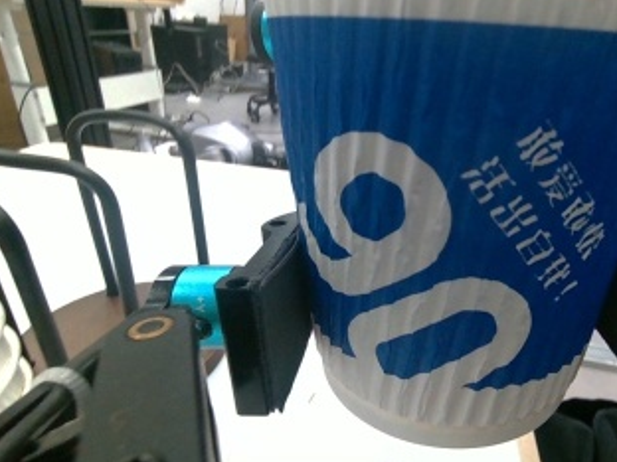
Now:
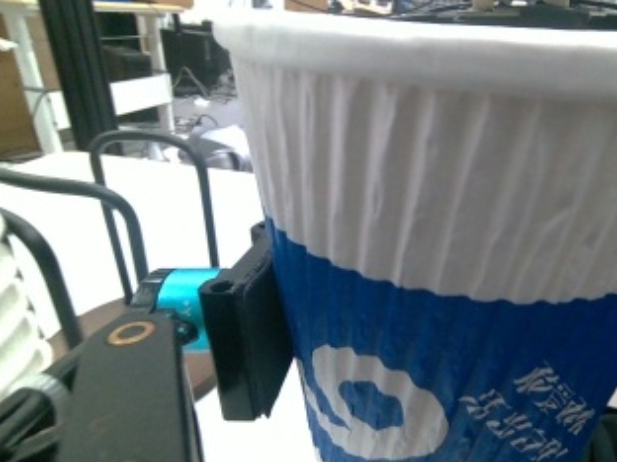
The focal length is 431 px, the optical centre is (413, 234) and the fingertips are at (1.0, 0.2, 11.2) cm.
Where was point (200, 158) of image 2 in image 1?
[188, 143]
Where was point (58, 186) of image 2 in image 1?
[24, 159]
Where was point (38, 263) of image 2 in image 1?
[2, 246]
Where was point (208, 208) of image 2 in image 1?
[195, 196]
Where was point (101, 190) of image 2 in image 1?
[78, 168]
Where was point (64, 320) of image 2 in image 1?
[34, 316]
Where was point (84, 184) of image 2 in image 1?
[57, 160]
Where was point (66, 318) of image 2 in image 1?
[38, 314]
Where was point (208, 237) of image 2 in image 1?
[195, 231]
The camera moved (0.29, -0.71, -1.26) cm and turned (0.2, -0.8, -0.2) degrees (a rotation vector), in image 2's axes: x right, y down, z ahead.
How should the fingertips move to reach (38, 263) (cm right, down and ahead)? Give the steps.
Match in image 1: (2, 246)
Lens distortion: small
Corrected for the turn = (2, 246) rotated by (-0.2, 0.8, 0.2) degrees = (13, 246)
Shift in x = 13 - 38 = -25 px
Pixels from centre = 13 - 413 = -400 px
Depth = (focal length * move right - pixels from centre * move ahead) / shift = (431 * 0.29 - (-400) * (-1.26)) / (-25) = (124.99 - 504) / (-25) = -379.01 / (-25) = 15.2 cm
Right of the camera ≈ -13.4 cm
Down from the camera ≈ 1.0 cm
Offset = (right, down, depth) - fingertips = (-13.4, 1.0, 15.2) - (1.0, 0.2, 11.2) = (-14.4, 0.8, 4.0) cm
Between the fingers? no
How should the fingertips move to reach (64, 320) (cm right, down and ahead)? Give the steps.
Match in image 1: (34, 316)
Lens distortion: small
Corrected for the turn = (34, 316) rotated by (-0.2, 0.8, 0.2) degrees = (44, 315)
Shift in x = 44 - 64 = -20 px
Pixels from centre = 44 - 413 = -369 px
Depth = (focal length * move right - pixels from centre * move ahead) / shift = (431 * 0.29 - (-369) * (-1.26)) / (-20) = (124.99 - 464.94) / (-20) = -339.95 / (-20) = 17.0 cm
Right of the camera ≈ -14.0 cm
Down from the camera ≈ 3.4 cm
Offset = (right, down, depth) - fingertips = (-14.0, 3.4, 17.0) - (1.0, 0.2, 11.2) = (-15.0, 3.2, 5.8) cm
Between the fingers? no
